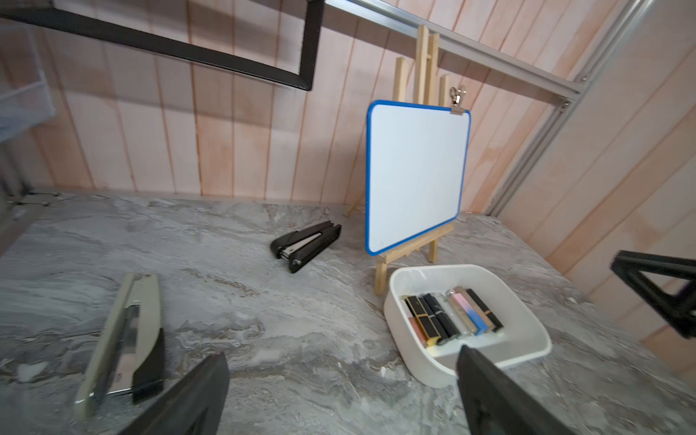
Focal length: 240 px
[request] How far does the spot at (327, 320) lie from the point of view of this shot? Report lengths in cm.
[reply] Approx. 36.5 cm.
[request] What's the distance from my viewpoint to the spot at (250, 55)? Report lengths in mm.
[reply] Approx. 427 mm.
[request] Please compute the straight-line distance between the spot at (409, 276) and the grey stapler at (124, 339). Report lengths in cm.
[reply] Approx. 37.6 cm.
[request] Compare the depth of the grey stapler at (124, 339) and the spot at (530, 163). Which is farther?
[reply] The spot at (530, 163).
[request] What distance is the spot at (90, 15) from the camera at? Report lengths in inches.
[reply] Approx. 13.6 in.
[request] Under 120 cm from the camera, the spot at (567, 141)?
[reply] Yes.
